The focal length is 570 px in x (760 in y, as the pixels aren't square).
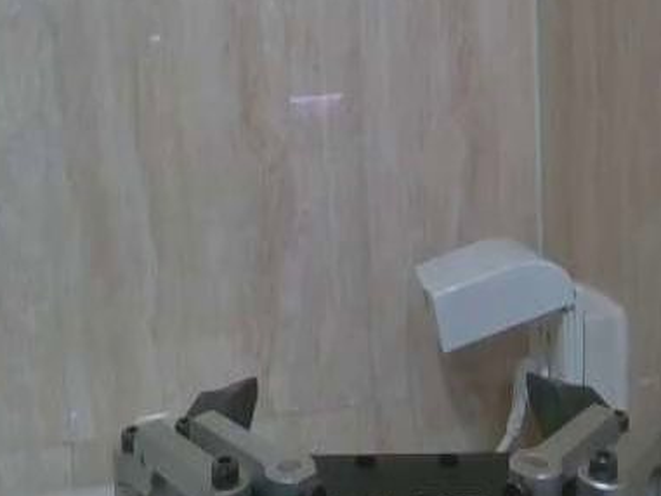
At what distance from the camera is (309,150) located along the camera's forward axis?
524 millimetres

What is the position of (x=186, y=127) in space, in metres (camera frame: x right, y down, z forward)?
(-0.130, -0.082, 0.520)

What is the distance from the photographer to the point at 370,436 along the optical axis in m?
0.53

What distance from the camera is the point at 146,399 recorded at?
1.769ft

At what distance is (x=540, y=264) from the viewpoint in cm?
35.4

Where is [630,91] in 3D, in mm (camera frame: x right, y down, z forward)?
(215, -84, 380)

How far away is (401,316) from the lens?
0.53 m

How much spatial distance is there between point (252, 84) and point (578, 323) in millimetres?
322

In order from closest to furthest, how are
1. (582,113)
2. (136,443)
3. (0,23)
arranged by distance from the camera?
(136,443), (582,113), (0,23)

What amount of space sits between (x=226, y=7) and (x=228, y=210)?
140 mm

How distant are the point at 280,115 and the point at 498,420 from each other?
0.997 ft

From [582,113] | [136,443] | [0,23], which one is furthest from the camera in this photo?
[0,23]

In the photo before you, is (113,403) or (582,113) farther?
(113,403)

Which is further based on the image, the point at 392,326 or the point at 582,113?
the point at 392,326

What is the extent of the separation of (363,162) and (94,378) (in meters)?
0.29

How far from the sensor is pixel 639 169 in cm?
37.4

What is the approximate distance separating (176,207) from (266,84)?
0.387ft

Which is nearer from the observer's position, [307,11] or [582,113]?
[582,113]

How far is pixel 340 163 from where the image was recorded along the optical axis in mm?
525

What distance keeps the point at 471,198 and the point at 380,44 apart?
0.14 meters

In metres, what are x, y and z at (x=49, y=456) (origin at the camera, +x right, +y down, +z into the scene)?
(-0.257, 0.144, 0.539)

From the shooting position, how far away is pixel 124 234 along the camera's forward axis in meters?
0.52

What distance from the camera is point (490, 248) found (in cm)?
41.5
